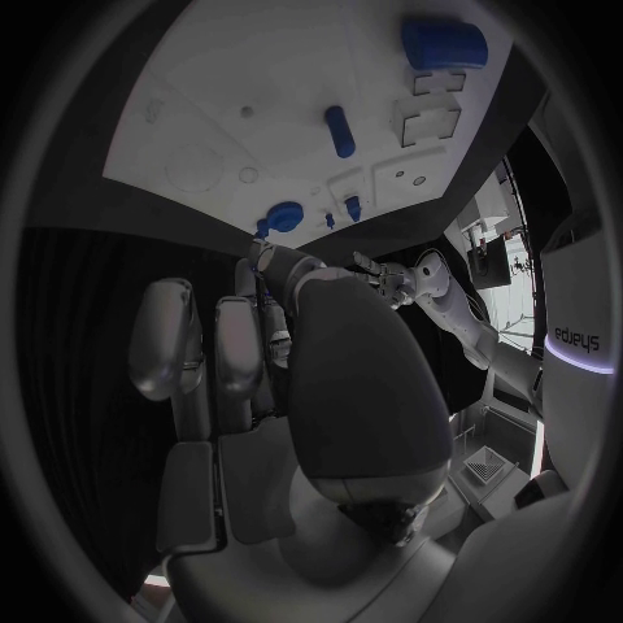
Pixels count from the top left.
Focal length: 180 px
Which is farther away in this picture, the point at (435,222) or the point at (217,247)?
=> The point at (435,222) is more distant.
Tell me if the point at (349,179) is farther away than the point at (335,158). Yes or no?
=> yes
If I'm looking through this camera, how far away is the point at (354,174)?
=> Around 209 millimetres.
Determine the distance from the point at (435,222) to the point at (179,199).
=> About 612 millimetres apart.
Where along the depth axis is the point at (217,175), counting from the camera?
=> The camera is 157 millimetres from the point at (217,175).
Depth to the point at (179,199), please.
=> 162 millimetres or so.
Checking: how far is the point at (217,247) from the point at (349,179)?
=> I'd say 262 millimetres.
